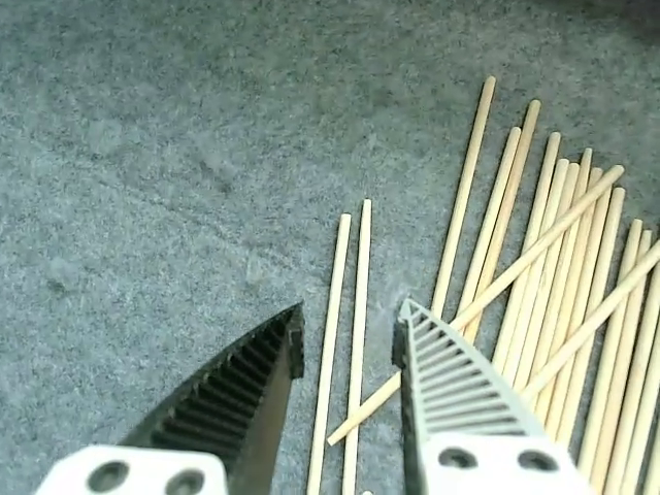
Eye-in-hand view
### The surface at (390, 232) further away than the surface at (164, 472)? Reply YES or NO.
YES.

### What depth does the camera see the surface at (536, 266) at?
Roughly 22.1cm.

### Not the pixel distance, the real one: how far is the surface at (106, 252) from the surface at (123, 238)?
Roughly 1.1cm.

